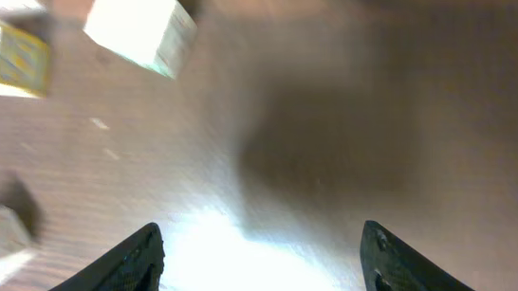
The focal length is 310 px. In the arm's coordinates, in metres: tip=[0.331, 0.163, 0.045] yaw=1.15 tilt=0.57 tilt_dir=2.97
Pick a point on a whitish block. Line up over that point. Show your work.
Whitish block: pixel (139, 23)
Where the gripper would land: (273, 223)
Offset right in the image: about -0.051 m
Offset up in the image: about 0.085 m
Image right, in the arm's axes = (cos(yaw), sin(yaw)) = (cos(1.15), sin(1.15)) = (0.408, 0.913)
Image up, in the arm's axes = (-sin(yaw), cos(yaw)) = (-0.913, 0.408)
Move = offset right * image right + offset up * image up = -0.051 * (0.408, 0.913) + 0.085 * (-0.913, 0.408) = (-0.098, -0.012) m
Goal = tip + move = (0.331, 0.163) + (-0.098, -0.012) = (0.233, 0.151) m
Length of the move = sqrt((-0.098)^2 + (-0.012)^2) = 0.099 m
Lined up already (within 0.02 m)? 0.099 >= 0.02, so no
